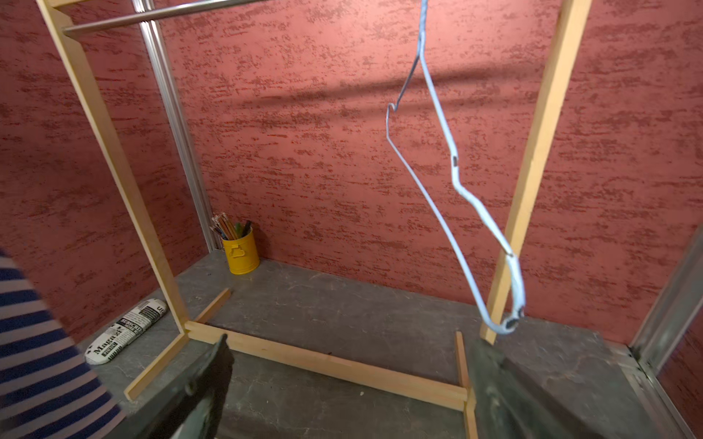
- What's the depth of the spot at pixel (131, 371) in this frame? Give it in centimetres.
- 51 cm.
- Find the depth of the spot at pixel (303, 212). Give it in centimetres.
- 72 cm.
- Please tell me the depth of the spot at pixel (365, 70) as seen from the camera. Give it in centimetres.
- 50 cm.
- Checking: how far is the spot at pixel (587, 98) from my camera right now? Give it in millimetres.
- 400 mm.
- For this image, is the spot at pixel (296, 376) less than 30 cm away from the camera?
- No.
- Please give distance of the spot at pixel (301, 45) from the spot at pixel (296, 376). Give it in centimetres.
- 64 cm.
